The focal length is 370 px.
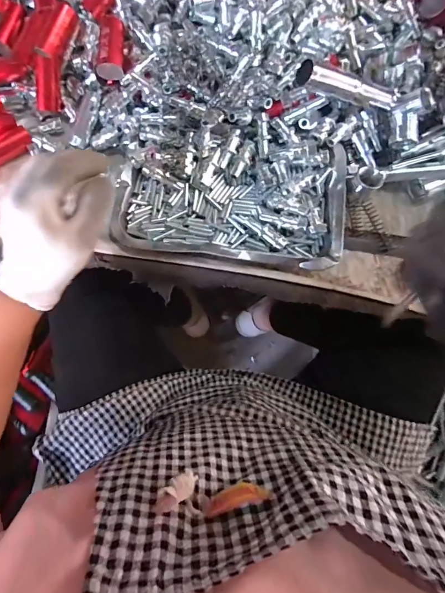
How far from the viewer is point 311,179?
0.438 metres

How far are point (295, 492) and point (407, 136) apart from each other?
0.390m

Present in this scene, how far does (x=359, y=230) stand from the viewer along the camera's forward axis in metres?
0.450

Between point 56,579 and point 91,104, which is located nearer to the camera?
point 56,579

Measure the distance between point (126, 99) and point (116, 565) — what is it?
1.355 ft

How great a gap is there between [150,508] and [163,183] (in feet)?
1.043

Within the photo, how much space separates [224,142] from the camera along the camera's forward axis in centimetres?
43.4

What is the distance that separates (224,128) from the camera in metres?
0.436

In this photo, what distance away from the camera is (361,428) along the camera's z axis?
549 millimetres

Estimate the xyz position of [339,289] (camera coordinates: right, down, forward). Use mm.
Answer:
(127, -13, 431)

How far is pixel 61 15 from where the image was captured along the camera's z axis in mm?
375

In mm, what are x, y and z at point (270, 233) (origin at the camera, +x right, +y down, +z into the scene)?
(51, -74, 415)

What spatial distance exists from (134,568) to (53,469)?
36.9 cm

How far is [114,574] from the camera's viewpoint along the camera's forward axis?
7.80 inches

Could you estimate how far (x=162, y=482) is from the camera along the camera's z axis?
0.869 feet

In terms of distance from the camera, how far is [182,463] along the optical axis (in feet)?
0.931

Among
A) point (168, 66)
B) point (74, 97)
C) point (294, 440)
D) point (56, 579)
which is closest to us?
point (56, 579)

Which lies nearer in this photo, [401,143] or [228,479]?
[228,479]

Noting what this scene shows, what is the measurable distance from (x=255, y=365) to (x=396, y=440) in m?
0.468

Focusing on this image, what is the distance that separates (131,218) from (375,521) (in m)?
0.339

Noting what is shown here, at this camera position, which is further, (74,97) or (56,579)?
(74,97)

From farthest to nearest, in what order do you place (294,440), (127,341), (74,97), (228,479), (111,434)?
(127,341) > (111,434) > (74,97) > (294,440) > (228,479)

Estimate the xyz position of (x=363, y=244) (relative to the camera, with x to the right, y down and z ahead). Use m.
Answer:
(0.161, -0.066, 0.447)
